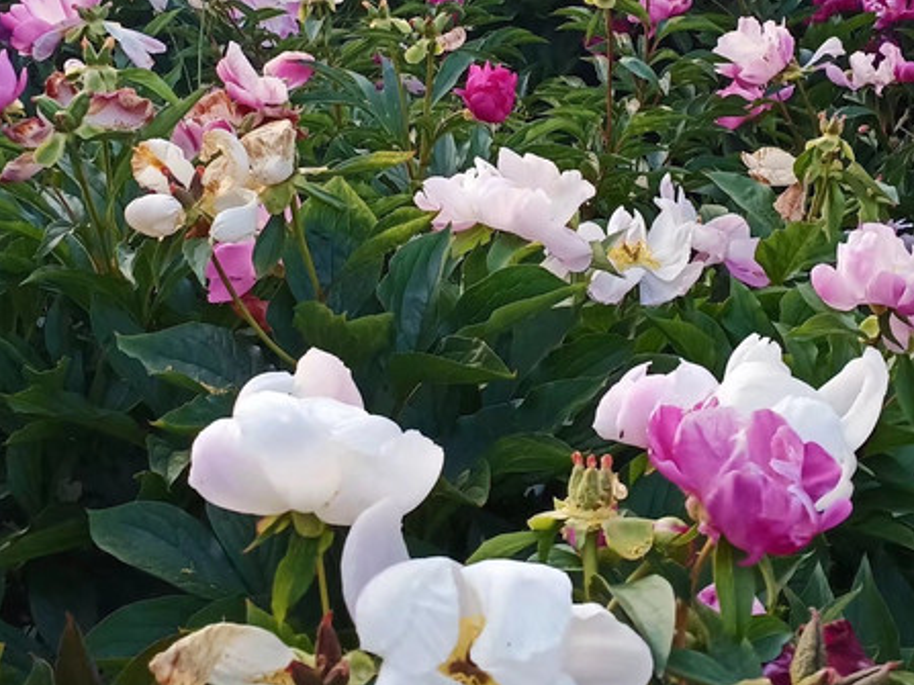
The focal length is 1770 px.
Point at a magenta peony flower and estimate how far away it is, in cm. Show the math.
Position in the image: (751, 475)
Opposite edges: (649, 424), (843, 520)
Size in the image = sqrt((843 - 649)^2 + (520 - 424)^2) = 216 px
True size: about 8.9 cm
Distance = focal length * true size / size in the image = 1770 * 8.9 / 216 = 72.9 cm
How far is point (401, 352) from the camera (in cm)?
77.7
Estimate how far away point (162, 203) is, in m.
0.771
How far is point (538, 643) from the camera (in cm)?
71.3
